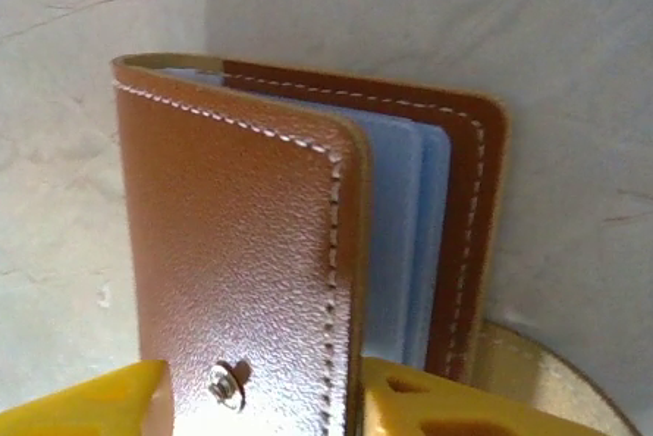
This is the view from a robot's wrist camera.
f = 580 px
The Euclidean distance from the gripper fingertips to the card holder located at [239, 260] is 2.1 centimeters.
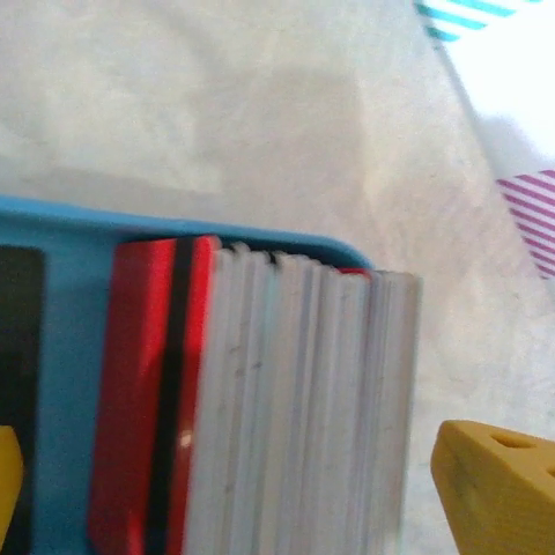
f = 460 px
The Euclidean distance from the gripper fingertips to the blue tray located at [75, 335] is 6.0 centimeters.
